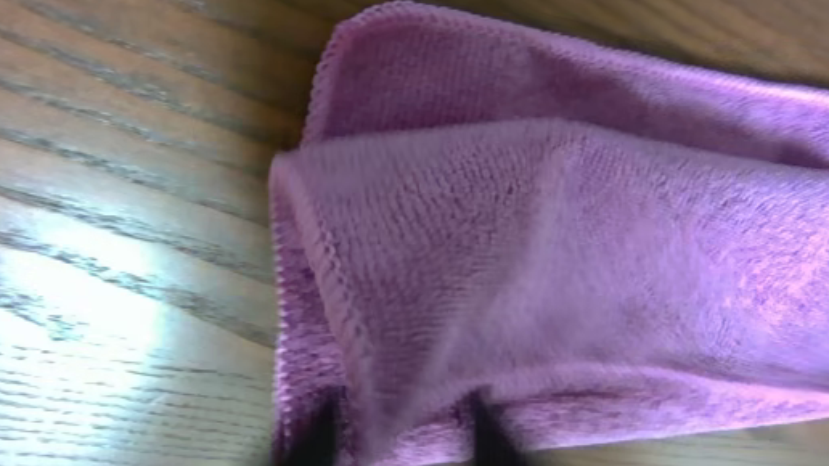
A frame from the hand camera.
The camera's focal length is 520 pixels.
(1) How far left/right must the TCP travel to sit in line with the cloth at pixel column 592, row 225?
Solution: Right: 0.055 metres
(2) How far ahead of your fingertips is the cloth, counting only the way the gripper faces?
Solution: 0.062 metres
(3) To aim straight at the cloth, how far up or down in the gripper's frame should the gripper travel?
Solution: Up: 0.007 metres
